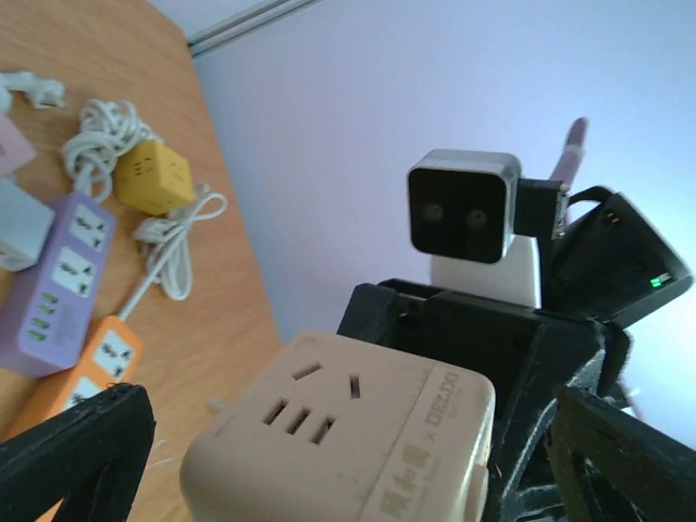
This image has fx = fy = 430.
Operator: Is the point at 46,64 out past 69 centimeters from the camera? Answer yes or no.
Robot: No.
